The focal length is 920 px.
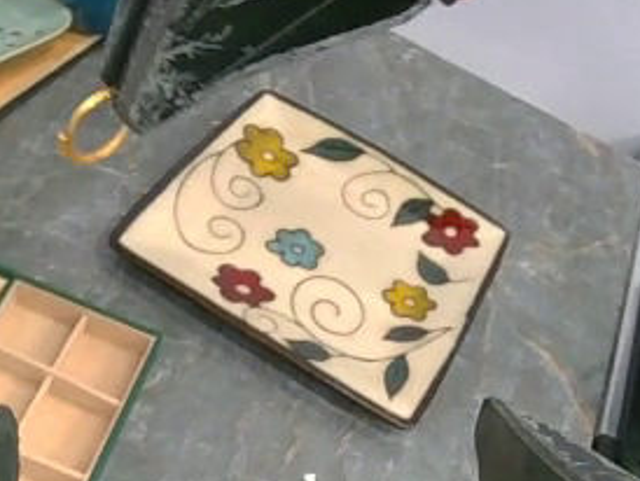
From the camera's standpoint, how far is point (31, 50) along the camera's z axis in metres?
0.635

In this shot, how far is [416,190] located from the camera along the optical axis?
0.672m

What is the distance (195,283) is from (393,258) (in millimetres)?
147

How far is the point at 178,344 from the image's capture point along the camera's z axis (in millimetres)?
526

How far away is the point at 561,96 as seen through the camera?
2.864 feet

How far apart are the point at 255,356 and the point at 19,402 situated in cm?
14.3

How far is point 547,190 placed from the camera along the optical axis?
75.5 centimetres

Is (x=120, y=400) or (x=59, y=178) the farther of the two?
(x=59, y=178)

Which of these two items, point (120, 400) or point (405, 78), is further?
point (405, 78)

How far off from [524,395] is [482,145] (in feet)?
0.815

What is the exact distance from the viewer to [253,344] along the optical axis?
544mm

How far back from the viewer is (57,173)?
585mm

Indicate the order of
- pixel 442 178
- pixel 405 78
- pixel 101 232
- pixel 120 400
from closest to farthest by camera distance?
pixel 120 400 → pixel 101 232 → pixel 442 178 → pixel 405 78

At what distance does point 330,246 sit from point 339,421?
12.9 centimetres

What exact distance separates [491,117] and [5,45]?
15.86 inches

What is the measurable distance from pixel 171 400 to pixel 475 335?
0.720 feet

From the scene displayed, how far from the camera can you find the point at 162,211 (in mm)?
569

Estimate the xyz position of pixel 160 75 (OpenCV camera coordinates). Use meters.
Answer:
(-0.038, -0.038, 0.216)

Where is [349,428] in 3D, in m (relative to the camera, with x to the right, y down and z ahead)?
(0.016, 0.109, 0.526)

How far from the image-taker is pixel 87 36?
66.9 cm

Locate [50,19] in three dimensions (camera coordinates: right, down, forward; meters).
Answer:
(-0.187, -0.152, 0.632)

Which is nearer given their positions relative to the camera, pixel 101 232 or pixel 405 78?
pixel 101 232

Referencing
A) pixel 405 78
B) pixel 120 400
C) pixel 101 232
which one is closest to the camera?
pixel 120 400
